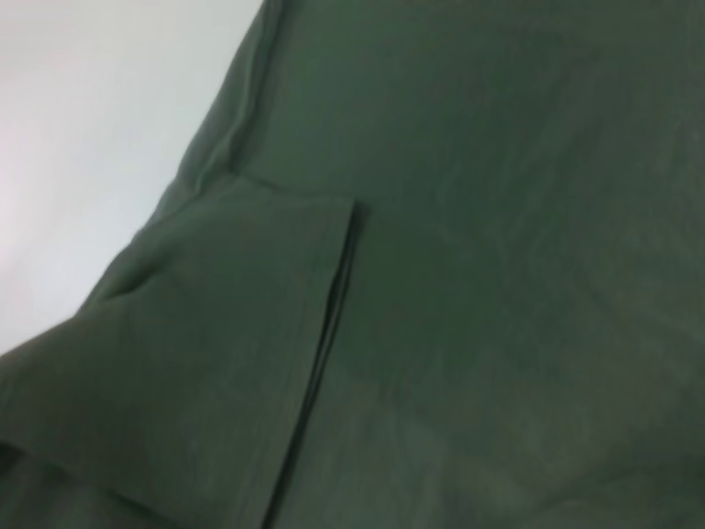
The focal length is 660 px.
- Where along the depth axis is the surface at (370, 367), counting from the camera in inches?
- It's 12.8 inches away.
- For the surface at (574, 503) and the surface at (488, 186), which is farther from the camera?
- The surface at (488, 186) is farther.
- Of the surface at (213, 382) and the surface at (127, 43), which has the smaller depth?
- The closer one is the surface at (213, 382).
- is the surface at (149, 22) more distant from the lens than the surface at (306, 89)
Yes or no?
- yes
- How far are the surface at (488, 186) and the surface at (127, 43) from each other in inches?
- It comes to 12.8 inches.
